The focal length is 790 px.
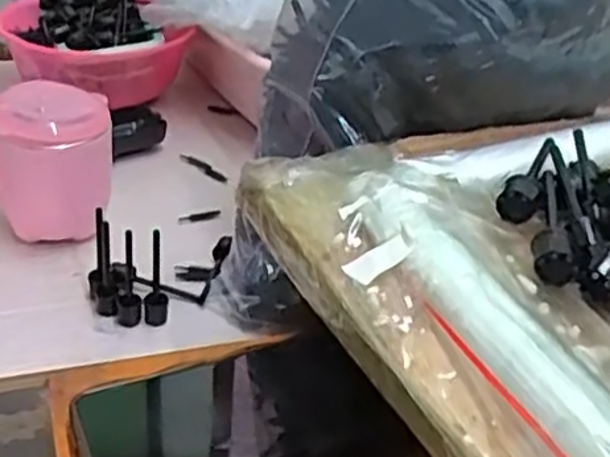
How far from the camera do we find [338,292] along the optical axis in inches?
11.72

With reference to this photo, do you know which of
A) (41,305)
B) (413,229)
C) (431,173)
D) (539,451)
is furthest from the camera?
(41,305)

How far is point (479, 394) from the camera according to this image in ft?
0.82

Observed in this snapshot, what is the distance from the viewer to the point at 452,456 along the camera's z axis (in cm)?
24.2

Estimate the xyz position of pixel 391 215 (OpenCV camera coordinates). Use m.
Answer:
(0.032, -0.005, 0.312)

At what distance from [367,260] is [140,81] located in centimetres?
45.5

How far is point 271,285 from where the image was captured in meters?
0.48

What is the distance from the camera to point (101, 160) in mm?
516

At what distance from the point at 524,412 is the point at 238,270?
0.892 ft

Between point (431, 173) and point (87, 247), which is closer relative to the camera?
point (431, 173)

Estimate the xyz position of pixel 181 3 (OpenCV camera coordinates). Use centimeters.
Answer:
(-10.5, -19.3, 65.6)

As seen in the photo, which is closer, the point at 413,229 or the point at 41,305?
the point at 413,229

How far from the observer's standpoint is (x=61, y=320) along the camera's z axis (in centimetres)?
47.4

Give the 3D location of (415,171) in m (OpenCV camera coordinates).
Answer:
(0.045, -0.024, 0.335)

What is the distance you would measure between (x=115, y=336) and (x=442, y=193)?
0.23m

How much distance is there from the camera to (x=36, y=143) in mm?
481

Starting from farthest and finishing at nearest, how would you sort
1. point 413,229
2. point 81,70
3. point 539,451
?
1. point 81,70
2. point 413,229
3. point 539,451

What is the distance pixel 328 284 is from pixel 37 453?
1138mm

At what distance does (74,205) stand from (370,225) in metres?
0.33

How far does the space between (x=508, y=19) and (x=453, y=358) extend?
0.19 m

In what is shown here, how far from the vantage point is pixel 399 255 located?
0.981 ft

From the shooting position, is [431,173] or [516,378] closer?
[516,378]

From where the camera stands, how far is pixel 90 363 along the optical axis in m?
0.45
